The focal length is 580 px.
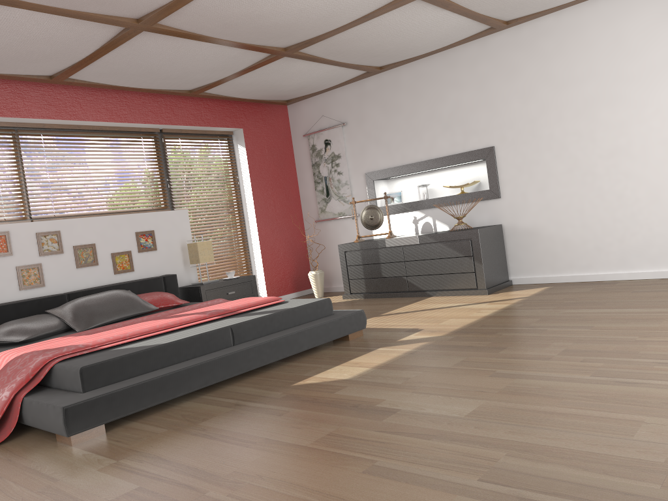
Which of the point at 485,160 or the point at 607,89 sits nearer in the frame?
the point at 607,89

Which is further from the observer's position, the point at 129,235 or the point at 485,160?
the point at 485,160

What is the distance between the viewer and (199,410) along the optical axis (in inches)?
113

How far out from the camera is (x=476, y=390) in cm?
257

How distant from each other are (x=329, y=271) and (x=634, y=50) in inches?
159

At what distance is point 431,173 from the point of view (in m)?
6.43

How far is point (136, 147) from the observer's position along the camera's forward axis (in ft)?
19.5

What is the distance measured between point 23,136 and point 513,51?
455cm

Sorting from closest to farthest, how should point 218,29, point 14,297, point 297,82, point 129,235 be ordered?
point 218,29, point 14,297, point 129,235, point 297,82

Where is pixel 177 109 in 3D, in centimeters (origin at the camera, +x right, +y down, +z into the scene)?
(-166, -150, 614)

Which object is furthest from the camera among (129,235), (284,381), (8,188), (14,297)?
(129,235)

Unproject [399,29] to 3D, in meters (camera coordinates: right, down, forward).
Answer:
(0.54, -1.81, 4.75)

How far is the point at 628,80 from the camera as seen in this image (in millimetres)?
4819

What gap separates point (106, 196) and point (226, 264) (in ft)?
5.15

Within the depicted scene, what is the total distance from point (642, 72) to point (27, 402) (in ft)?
16.3

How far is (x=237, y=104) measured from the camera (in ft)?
22.2

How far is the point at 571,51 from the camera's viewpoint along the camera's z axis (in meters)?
5.08

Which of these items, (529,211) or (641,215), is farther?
(529,211)

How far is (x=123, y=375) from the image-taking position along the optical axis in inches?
115

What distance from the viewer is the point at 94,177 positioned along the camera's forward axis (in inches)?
220

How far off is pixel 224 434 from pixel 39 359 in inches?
48.2

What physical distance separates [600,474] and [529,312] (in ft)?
8.52

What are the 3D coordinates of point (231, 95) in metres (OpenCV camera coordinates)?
(-1.11, -1.67, 6.25)
